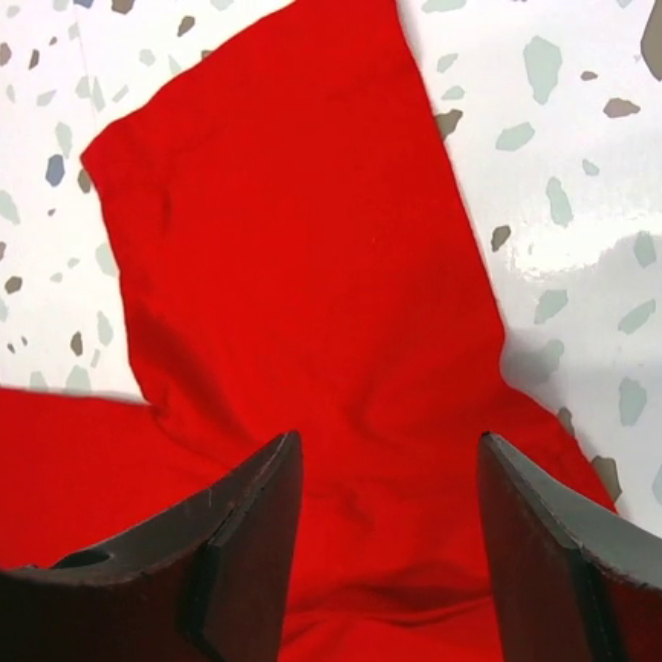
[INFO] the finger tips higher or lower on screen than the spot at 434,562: higher
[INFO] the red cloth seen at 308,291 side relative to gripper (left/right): left
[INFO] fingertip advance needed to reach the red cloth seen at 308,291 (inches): 4.2
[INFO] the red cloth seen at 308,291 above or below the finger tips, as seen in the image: above
